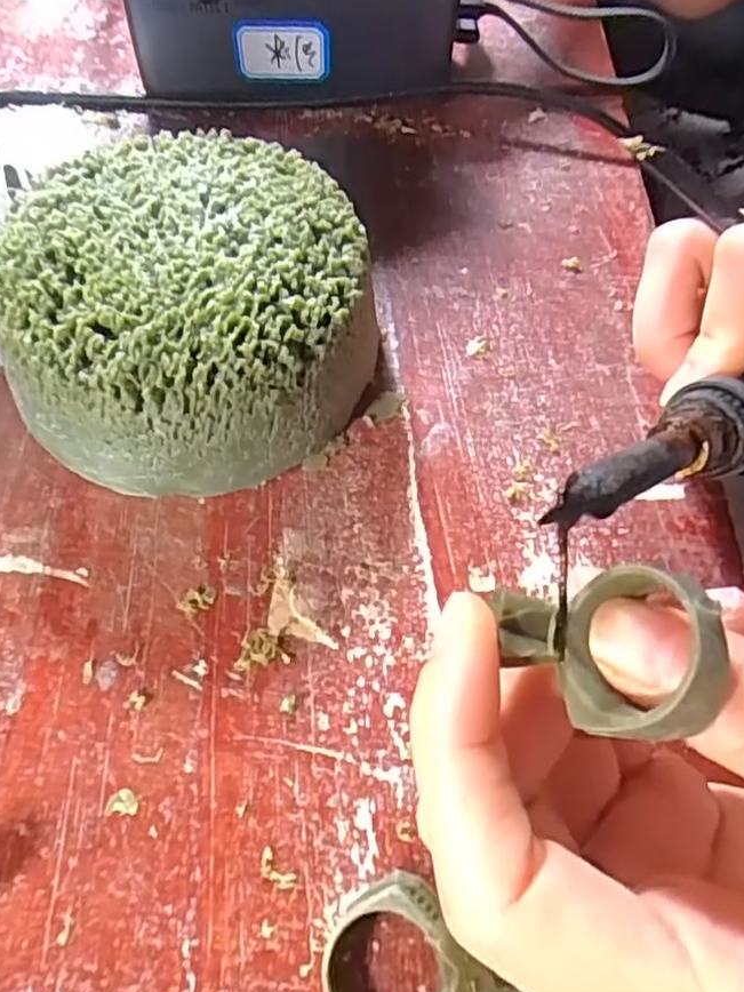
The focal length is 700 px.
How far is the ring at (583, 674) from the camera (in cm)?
10.6
